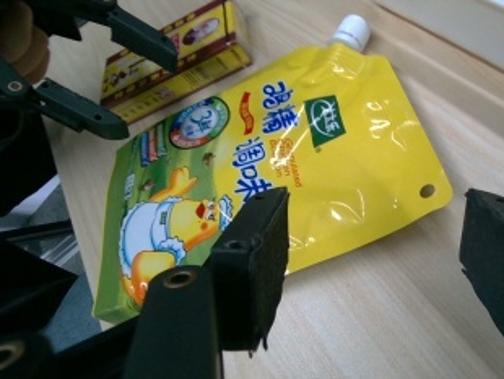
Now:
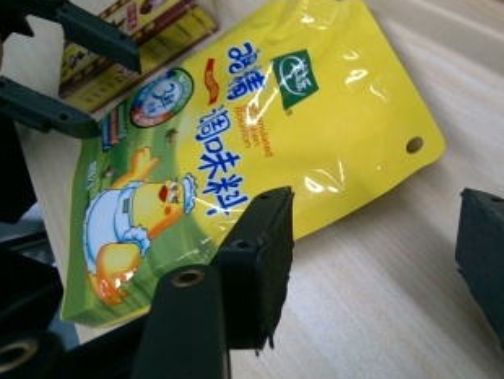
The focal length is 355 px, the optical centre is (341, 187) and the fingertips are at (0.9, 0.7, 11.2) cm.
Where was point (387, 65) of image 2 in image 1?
[406, 119]
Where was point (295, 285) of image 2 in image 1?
[313, 301]
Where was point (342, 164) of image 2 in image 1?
[364, 200]
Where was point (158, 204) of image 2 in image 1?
[195, 219]
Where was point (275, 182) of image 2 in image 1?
[303, 211]
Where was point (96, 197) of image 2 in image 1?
[134, 207]
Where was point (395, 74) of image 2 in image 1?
[413, 127]
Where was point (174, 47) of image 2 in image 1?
[211, 76]
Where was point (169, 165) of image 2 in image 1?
[207, 185]
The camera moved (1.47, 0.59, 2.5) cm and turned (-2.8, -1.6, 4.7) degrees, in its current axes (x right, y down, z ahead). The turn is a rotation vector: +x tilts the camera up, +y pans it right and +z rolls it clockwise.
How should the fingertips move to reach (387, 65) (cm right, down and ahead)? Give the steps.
Same point in image 1: (406, 119)
Lens distortion: small
Without the rotation = (406, 119) rotated by (2.8, 1.6, -4.7) degrees = (410, 95)
Shift in y = 95 - 65 = 30 px
Pixels from centre = 95 - 187 = -92 px
Depth = (focal length * move down - pixels from centre * move ahead) / shift = (355 * 0.59 - (-92) * 2.5) / 30 = (209.45 - (-230)) / 30 = 439.45 / 30 = 14.6 cm
Right of the camera = (x - centre x) * depth / focal length = (387 - 341) * 14.6 / 355 = 1.9 cm
Down from the camera = (y - centre y) * depth / focal length = (65 - 187) * 14.6 / 355 = -5.0 cm
Offset = (right, down, depth) - fingertips = (1.9, -5.0, 14.6) - (0.9, 0.7, 11.2) = (1.0, -5.7, 3.4) cm
If I closed now, would that point be between the fingertips? no
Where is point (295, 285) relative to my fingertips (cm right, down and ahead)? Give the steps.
Same point in image 1: (313, 301)
Lens distortion: small
Without the rotation = (313, 301) rotated by (2.8, 1.6, -4.7) degrees = (332, 283)
Shift in x = 332 - 295 = 37 px
Pixels from centre = 332 - 341 = -9 px
Depth = (focal length * move right - pixels from centre * move ahead) / shift = (355 * 1.47 - (-9) * 2.5) / 37 = (521.85 - (-22.5)) / 37 = 544.35 / 37 = 14.7 cm
Right of the camera = (x - centre x) * depth / focal length = (295 - 341) * 14.7 / 355 = -1.9 cm
Down from the camera = (y - centre y) * depth / focal length = (285 - 187) * 14.7 / 355 = 4.1 cm
Offset = (right, down, depth) - fingertips = (-1.9, 4.1, 14.7) - (0.9, 0.7, 11.2) = (-2.8, 3.4, 3.5) cm
If I closed now, would that point be between the fingertips? no
